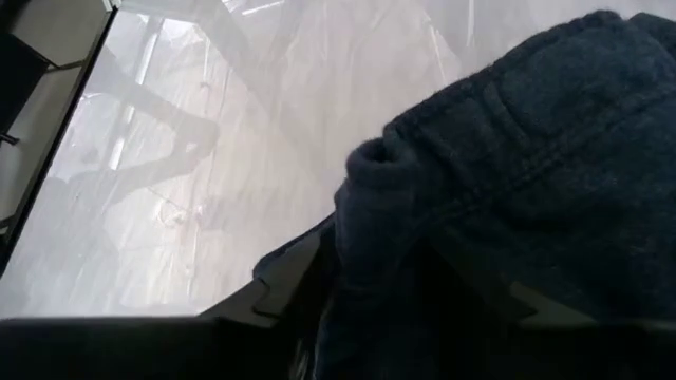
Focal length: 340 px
> Please tell me if, in the camera image, the end effector must shift up or down to be aimed at the navy cloth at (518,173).
Up
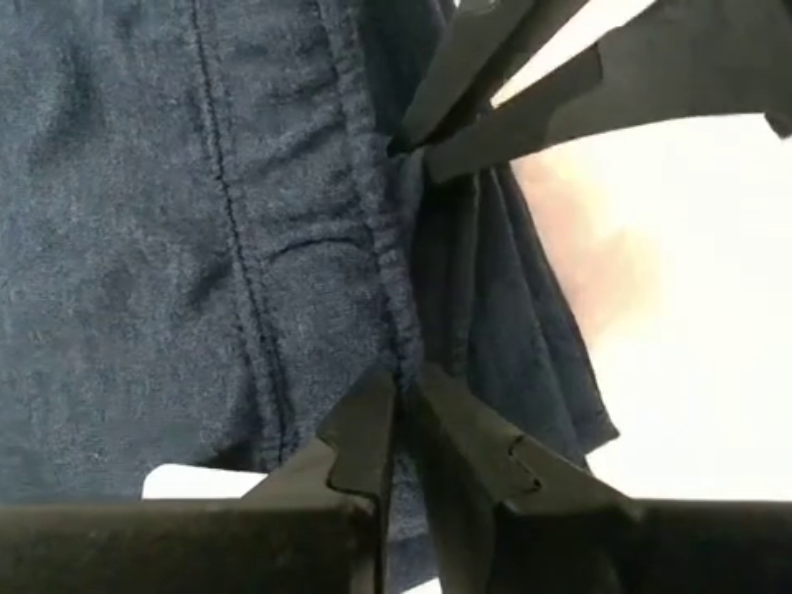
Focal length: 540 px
> Please tell me if, in the camera image, the end effector must shift up or down to be aimed at the navy cloth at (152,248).
Up
